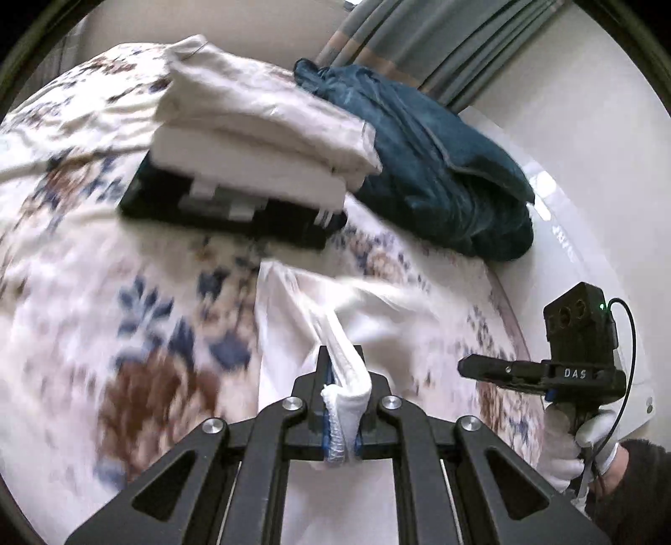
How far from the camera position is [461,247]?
0.644 metres

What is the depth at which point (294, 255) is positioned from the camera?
349 millimetres

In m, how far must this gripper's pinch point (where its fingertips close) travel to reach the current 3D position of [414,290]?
0.360

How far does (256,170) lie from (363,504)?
39.5 centimetres

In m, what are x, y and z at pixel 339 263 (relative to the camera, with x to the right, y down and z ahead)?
(0.000, -0.034, 0.390)

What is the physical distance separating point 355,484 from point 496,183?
0.630 m

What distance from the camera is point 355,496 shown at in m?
0.214

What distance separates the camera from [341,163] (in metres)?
0.294

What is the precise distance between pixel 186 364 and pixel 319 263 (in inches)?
8.98

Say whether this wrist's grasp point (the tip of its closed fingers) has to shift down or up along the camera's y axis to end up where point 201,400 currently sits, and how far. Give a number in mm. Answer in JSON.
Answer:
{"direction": "down", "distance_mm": 69}

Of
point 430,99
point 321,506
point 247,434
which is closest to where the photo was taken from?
point 247,434

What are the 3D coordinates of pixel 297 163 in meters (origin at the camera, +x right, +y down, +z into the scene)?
(-0.050, -0.146, 0.277)

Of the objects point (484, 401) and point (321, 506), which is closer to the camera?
point (321, 506)

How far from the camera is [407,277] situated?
0.469 meters

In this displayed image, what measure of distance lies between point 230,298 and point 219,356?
0.068 m

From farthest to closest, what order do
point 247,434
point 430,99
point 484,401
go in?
point 430,99 > point 484,401 > point 247,434

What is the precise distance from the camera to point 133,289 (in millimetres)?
199

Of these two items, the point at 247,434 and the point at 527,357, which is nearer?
the point at 247,434

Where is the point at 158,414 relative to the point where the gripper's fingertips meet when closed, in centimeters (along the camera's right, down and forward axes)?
(-15.6, 7.6, 3.1)

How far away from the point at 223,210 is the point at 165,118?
0.443 feet

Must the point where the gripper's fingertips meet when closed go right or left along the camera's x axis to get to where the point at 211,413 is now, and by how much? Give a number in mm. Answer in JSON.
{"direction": "left", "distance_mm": 115}

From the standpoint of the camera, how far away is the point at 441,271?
0.560 m

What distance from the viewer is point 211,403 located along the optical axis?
0.197 metres

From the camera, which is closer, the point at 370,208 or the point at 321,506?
the point at 321,506

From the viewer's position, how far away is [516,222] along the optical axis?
608 mm

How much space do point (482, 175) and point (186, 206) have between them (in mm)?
555

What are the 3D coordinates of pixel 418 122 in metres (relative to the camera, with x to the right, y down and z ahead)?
(0.199, -0.410, 0.526)
